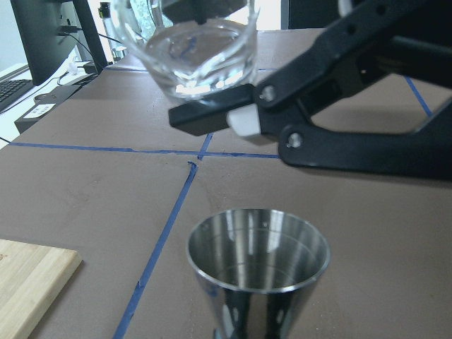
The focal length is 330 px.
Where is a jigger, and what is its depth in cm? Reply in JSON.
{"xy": [258, 260], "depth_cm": 19.4}
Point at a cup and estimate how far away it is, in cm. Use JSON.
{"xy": [195, 45], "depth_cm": 12.5}
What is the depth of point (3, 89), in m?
1.15
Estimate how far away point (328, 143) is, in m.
0.10
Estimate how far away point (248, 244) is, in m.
0.19
